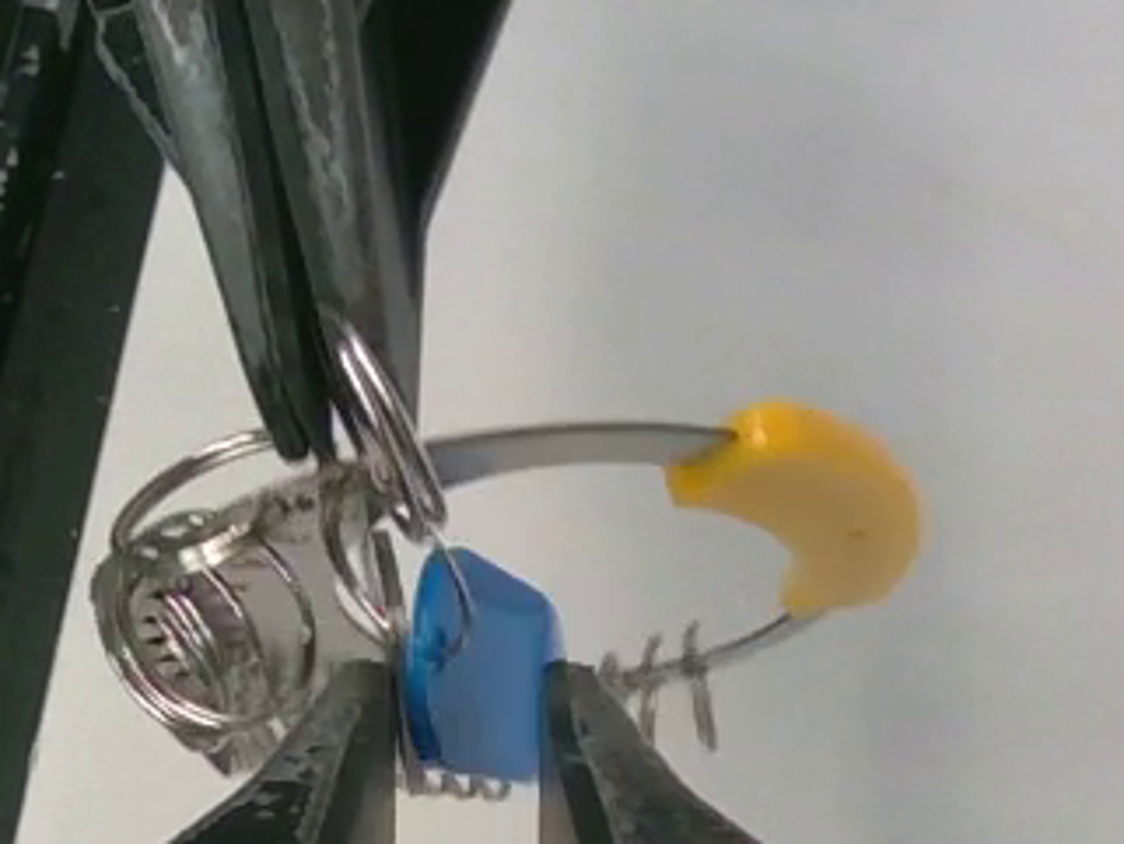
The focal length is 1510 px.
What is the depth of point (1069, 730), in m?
0.40
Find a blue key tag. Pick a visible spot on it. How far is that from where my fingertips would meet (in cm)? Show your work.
Where the fingertips would meet: pixel (462, 696), depth ~ 14.9 cm
Blue key tag: pixel (484, 628), depth ~ 14.8 cm
Forward = object depth - fingertip depth = 14.8 - 14.9 = -0.1 cm
Right of the fingertips ~ 0.2 cm
Down from the fingertips ~ -0.7 cm
Total distance = sqrt(forward**2 + right**2 + down**2) = sqrt((-0.1)**2 + 0.2**2 + (-0.7)**2) = 0.7 cm
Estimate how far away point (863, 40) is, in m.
0.47
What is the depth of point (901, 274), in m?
0.44
